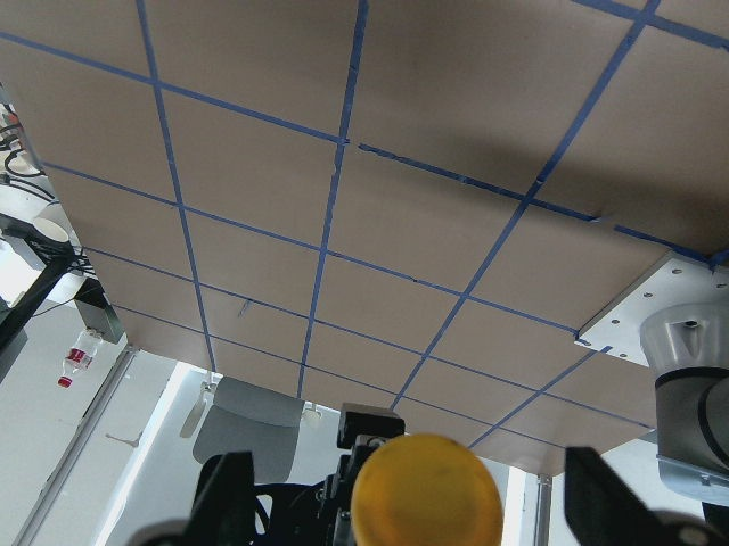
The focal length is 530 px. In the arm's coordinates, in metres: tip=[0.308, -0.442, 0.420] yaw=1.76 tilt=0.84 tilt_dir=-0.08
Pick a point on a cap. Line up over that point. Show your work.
Cap: pixel (427, 490)
Spot straight below the gripper: (408, 453)
Error right in the image ≈ 0.007 m
Error up in the image ≈ 0.000 m
Image right, in the arm's axes = (cos(yaw), sin(yaw)) = (cos(1.76), sin(1.76)) = (-0.188, 0.982)
Image up, in the arm's axes = (-sin(yaw), cos(yaw)) = (-0.982, -0.188)
Move = error right · image right + error up · image up = 0.007 · (-0.188, 0.982) + 0.000 · (-0.982, -0.188) = (-0.001, 0.007) m
Target = tip + move = (0.308, -0.442) + (-0.001, 0.007) = (0.307, -0.435) m
Length of the move = √((-0.001)² + 0.007²) = 0.007 m
Already lined up (within 0.02 m)? 0.007 < 0.02, so yes
